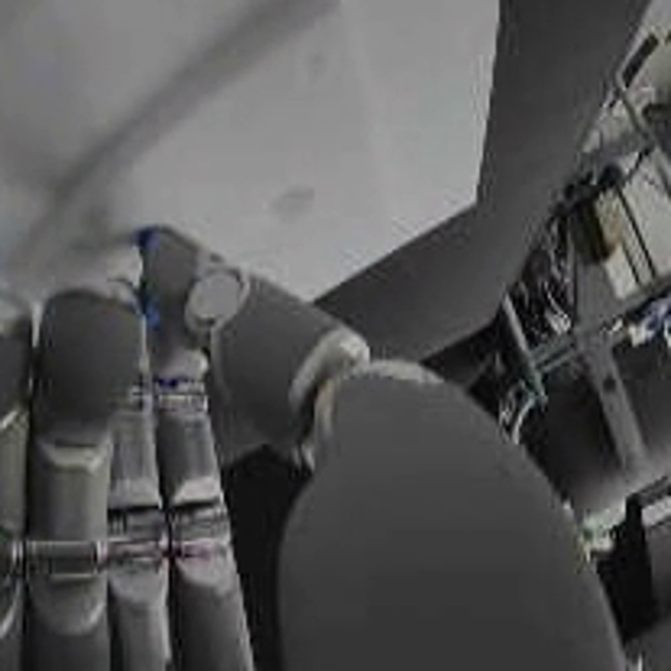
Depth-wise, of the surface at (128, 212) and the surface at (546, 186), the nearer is the surface at (128, 212).
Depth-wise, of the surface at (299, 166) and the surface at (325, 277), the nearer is the surface at (299, 166).
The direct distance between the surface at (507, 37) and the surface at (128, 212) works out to 131 mm.
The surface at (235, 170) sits 125 mm from the camera.
